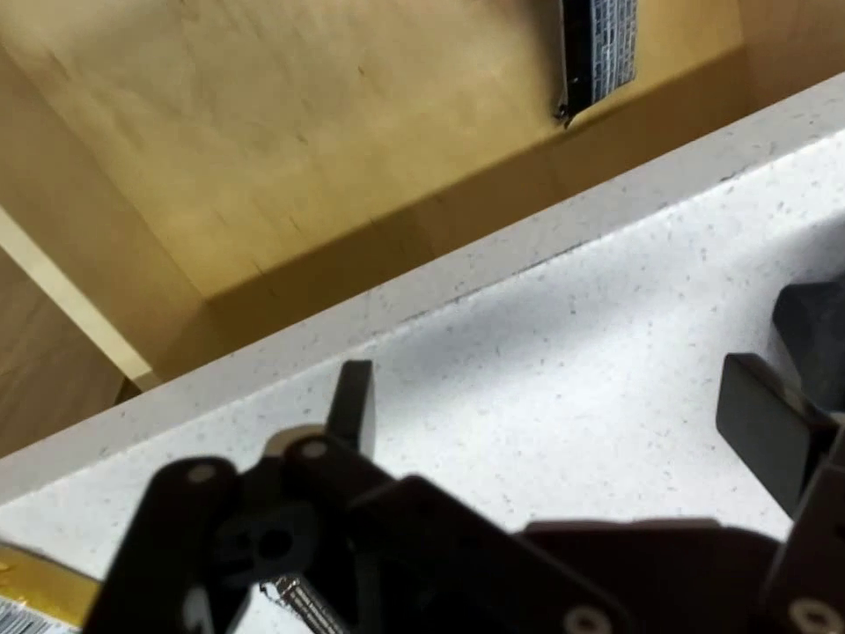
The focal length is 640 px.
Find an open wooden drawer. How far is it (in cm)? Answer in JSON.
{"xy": [280, 149], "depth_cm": 35.0}
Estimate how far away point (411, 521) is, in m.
0.09
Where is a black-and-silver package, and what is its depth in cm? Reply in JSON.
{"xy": [601, 54], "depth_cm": 31.2}
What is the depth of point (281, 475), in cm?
11.2
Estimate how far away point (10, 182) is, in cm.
26.9
